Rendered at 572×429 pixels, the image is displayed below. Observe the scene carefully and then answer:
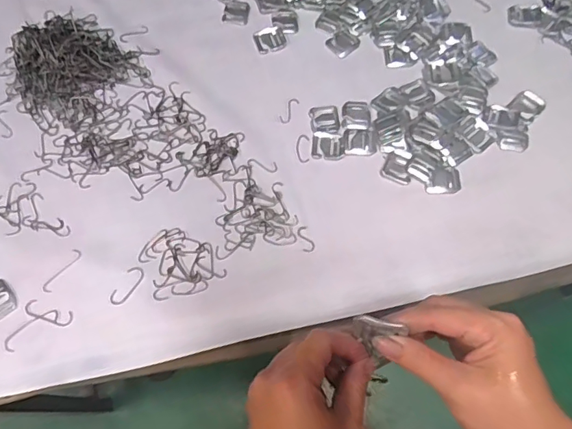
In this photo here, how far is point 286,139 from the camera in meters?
0.525

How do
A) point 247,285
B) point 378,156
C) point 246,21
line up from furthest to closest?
point 246,21 > point 378,156 > point 247,285

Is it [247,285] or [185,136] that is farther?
[185,136]

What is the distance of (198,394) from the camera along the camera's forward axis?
1165mm

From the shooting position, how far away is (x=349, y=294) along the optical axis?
0.465 m

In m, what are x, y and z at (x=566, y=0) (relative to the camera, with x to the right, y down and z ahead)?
(0.326, -0.250, 0.597)

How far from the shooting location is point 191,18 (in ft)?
1.906

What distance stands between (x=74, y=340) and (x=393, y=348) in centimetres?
29.0

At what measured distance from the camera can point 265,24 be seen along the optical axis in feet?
1.913

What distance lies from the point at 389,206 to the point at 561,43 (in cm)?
28.9

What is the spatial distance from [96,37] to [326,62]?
0.272 meters

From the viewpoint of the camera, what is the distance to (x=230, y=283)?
0.467m

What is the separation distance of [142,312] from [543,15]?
21.80 inches

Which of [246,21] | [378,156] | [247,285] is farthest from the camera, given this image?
[246,21]

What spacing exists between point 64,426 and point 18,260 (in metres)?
0.829

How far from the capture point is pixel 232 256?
1.564ft

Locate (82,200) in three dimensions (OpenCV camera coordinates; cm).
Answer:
(-21.2, -1.4, 49.1)

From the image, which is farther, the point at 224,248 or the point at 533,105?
the point at 533,105

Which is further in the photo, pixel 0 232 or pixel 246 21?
pixel 246 21

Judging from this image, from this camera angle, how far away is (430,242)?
1.609 feet

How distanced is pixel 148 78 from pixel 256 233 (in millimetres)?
227

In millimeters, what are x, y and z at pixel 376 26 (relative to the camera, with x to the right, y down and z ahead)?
(104, -221, 579)

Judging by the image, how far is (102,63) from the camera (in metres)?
0.539
